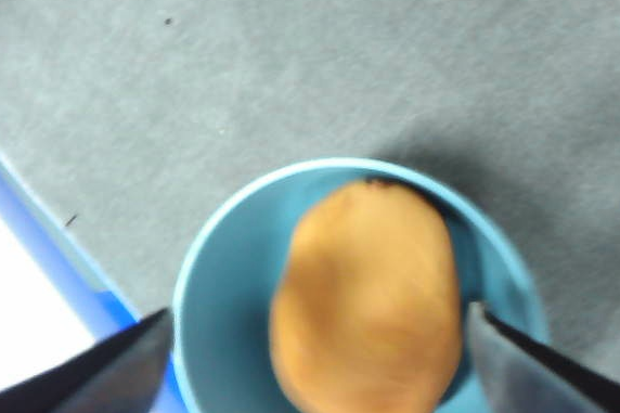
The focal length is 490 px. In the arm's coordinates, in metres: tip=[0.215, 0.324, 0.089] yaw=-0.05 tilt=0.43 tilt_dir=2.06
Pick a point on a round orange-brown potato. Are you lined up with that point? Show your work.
Round orange-brown potato: pixel (366, 334)
Where the gripper would land: (344, 304)
Error right in the picture ≈ 0.007 m
Error up in the picture ≈ -0.009 m
Picture right, in the arm's axes = (cos(yaw), sin(yaw)) = (cos(-0.05), sin(-0.05)) = (0.999, -0.050)
Picture up, in the arm's axes = (-sin(yaw), cos(yaw)) = (0.050, 0.999)
Move = error right × picture right + error up × picture up = 0.007 × (0.999, -0.050) + (-0.009) × (0.050, 0.999) = (0.007, -0.009) m
Goal = tip + move = (0.215, 0.324) + (0.007, -0.009) = (0.222, 0.315) m
Length of the move = √(0.007² + (-0.009)²) = 0.011 m
Lined up (within 0.02 m)? 0.011 < 0.02, so yes
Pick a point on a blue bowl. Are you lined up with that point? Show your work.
Blue bowl: pixel (241, 411)
Where the gripper would land: (344, 304)
Error right in the picture ≈ -0.043 m
Error up in the picture ≈ -0.045 m
Picture right, in the arm's axes = (cos(yaw), sin(yaw)) = (cos(-0.05), sin(-0.05)) = (0.999, -0.050)
Picture up, in the arm's axes = (-sin(yaw), cos(yaw)) = (0.050, 0.999)
Move = error right × picture right + error up × picture up = -0.043 × (0.999, -0.050) + (-0.045) × (0.050, 0.999) = (-0.045, -0.043) m
Goal = tip + move = (0.215, 0.324) + (-0.045, -0.043) = (0.170, 0.281) m
Length of the move = √((-0.045)² + (-0.043)²) = 0.062 m
Lined up (within 0.02 m)? 0.062 ≥ 0.02, so no
